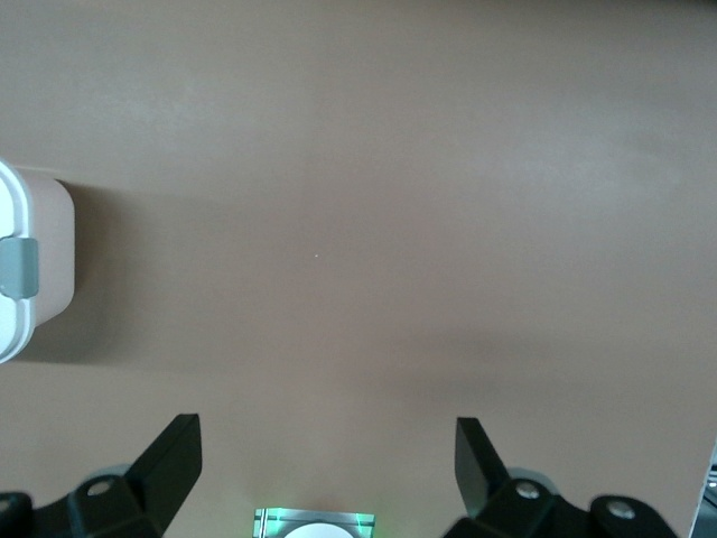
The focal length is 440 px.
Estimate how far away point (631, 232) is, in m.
0.67
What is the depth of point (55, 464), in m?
0.65
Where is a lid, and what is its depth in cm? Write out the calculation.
Position in the image: (18, 247)
Edge pixels: (19, 175), (19, 351)
Apparent span = 351 - 175 = 176 px
Real span ≈ 19.3 cm
Distance from the camera = focal length · real span / apparent span = 440 · 19.3 / 176 = 48.2 cm
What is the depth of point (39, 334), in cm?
61.4
